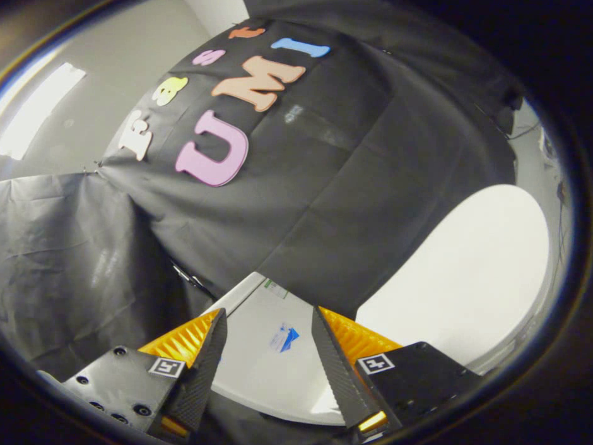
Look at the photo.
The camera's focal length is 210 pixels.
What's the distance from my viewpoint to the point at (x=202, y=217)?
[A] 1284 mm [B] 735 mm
[B]

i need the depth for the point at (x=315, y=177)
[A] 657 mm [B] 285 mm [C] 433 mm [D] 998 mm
[A]

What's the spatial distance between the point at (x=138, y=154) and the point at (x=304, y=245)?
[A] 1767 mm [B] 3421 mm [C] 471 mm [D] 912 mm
[D]

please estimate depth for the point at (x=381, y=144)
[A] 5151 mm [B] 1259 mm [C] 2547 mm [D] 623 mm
[D]

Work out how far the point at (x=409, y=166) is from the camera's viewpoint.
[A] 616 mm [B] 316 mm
[A]

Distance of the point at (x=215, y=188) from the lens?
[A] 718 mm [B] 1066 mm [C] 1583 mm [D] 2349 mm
[A]

